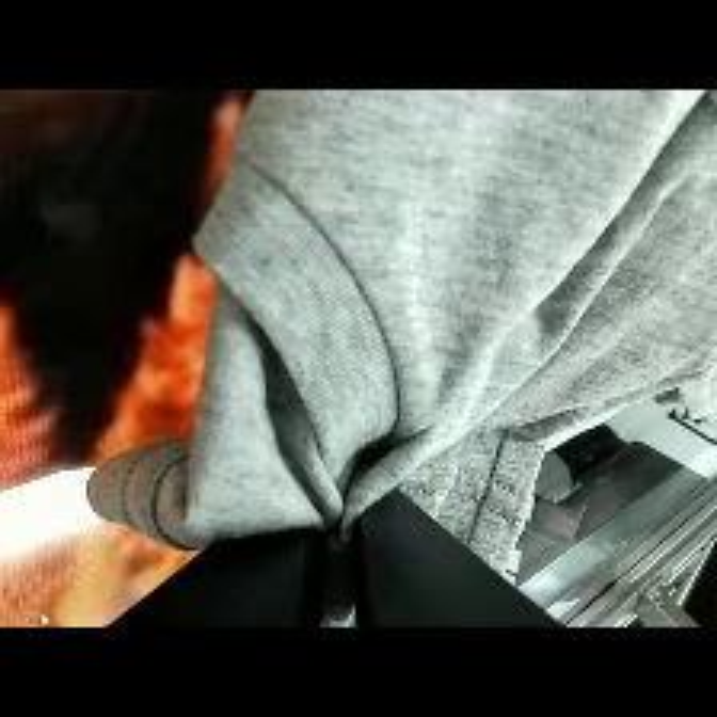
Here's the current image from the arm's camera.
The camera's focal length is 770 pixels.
Is the distance from the camera to point <187, 379> smaller than the distance from the camera to point <523, 561>?
yes
Need the camera-distance difference: point <168, 276> minus point <52, 177>.
roughly 2.2 cm
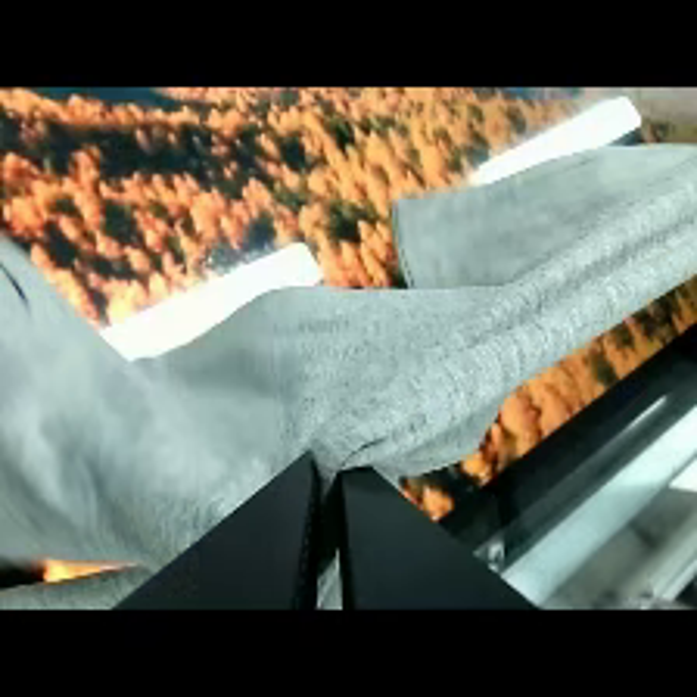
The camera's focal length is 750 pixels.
Is the distance from the camera to point <362, 169> smaller than the distance from the camera to point <695, 297>?
yes
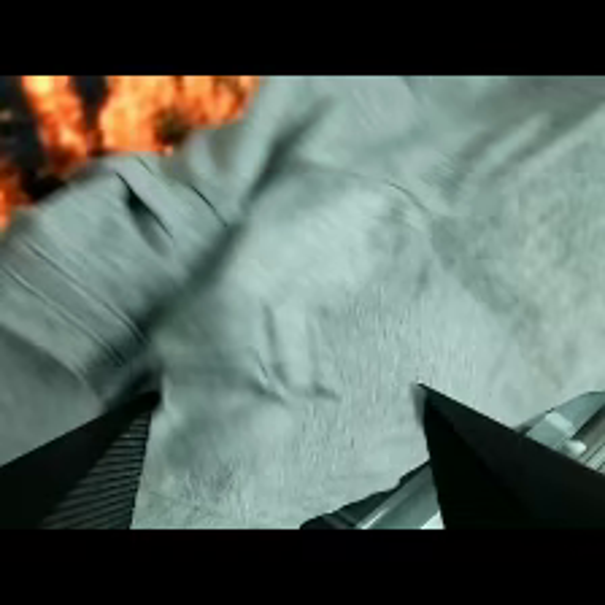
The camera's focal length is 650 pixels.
Is the distance from the camera to point <163, 498> smaller than the distance from the camera to point <41, 185>?
no
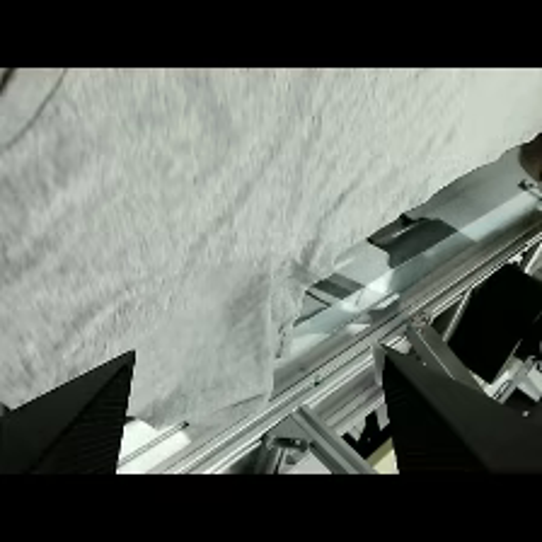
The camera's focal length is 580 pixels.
Is the distance from the camera to point <429, 250> smaller than the distance from the camera to point <42, 117>?
no
